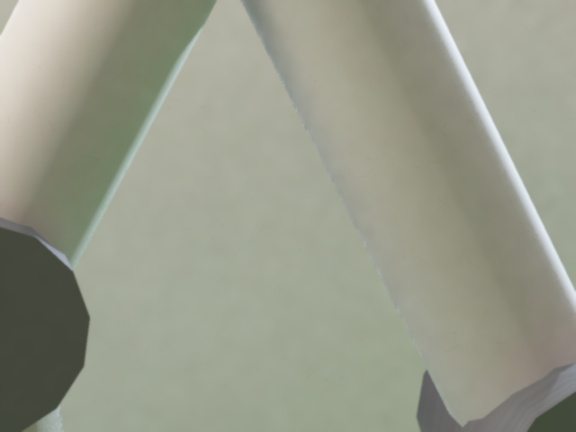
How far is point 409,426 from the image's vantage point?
37.83 inches

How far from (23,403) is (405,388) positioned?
16.23 inches

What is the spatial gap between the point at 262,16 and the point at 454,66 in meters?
0.066

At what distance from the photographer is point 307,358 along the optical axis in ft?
3.209

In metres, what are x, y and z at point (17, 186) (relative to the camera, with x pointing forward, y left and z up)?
(0.567, 0.088, 0.009)

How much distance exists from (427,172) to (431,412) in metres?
0.105

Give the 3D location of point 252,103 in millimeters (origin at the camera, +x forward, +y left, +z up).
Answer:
(947, 19, 61)

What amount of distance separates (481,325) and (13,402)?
157mm

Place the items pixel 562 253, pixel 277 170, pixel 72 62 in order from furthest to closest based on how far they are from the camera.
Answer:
pixel 277 170
pixel 562 253
pixel 72 62

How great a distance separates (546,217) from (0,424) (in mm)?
394

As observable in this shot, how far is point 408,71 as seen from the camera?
22.39 inches

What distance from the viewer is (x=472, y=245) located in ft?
1.893

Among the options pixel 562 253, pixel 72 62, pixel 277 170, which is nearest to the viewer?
pixel 72 62

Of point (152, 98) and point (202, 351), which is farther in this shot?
point (202, 351)

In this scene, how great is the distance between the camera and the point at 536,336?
1.917 feet

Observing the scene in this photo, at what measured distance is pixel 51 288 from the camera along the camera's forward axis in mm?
565

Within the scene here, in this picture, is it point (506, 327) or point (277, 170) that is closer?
point (506, 327)

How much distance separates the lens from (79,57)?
56.1 cm

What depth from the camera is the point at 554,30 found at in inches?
33.79

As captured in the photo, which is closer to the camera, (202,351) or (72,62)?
(72,62)

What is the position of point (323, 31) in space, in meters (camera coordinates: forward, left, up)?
(0.565, -0.012, 0.060)

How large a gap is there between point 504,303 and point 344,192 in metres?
0.065

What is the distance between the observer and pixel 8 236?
0.557 meters
